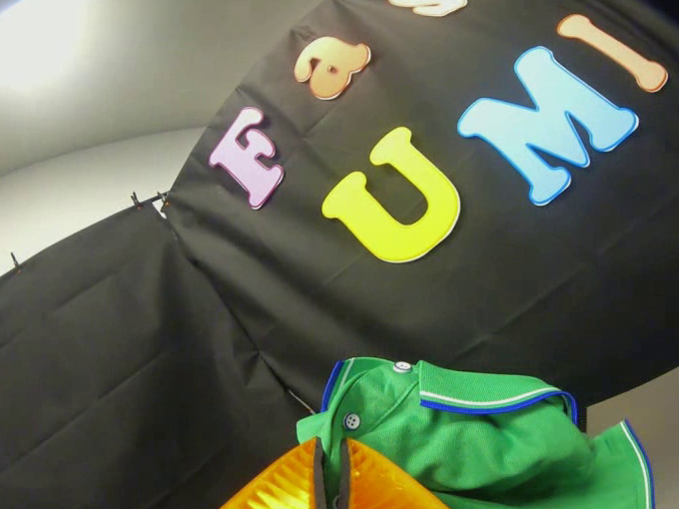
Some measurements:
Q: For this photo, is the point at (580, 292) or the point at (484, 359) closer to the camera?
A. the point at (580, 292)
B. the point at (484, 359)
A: A. the point at (580, 292)
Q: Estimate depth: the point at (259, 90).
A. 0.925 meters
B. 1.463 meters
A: A. 0.925 meters
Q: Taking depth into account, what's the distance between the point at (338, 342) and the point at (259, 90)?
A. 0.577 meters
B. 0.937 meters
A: B. 0.937 meters
